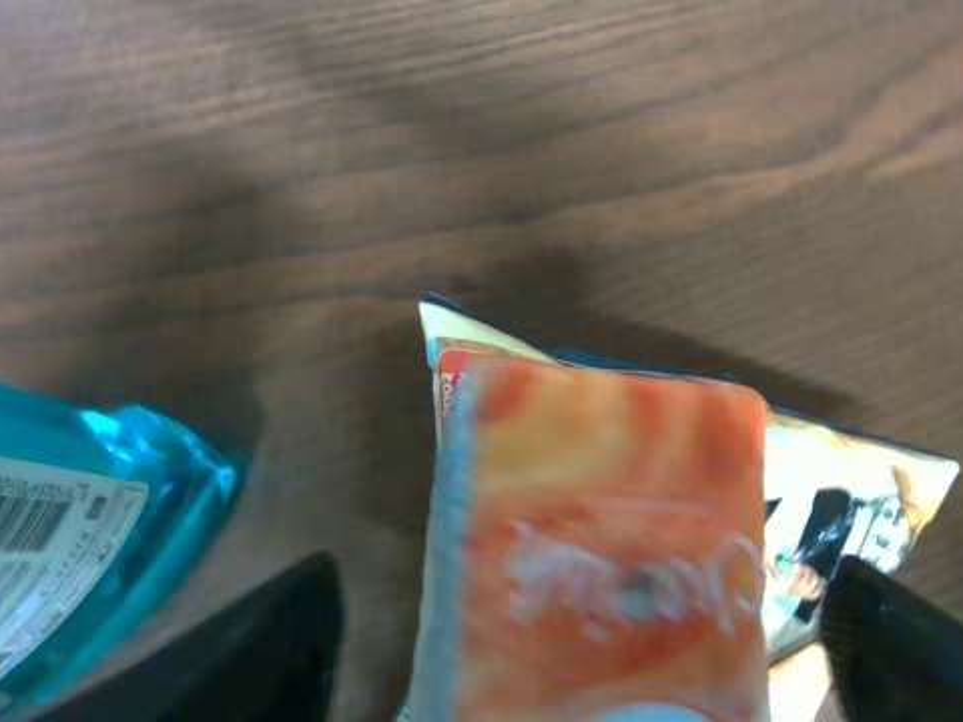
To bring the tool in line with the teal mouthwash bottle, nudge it left.
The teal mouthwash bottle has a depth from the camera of 4 in.
